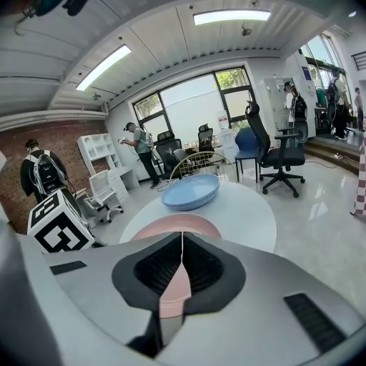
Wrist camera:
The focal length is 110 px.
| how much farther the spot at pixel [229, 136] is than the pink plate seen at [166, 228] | 1.95 meters. |
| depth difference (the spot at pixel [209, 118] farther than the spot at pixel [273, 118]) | 0.90 meters. |
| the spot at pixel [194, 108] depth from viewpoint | 2.62 meters. |
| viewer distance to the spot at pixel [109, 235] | 1.38 meters. |
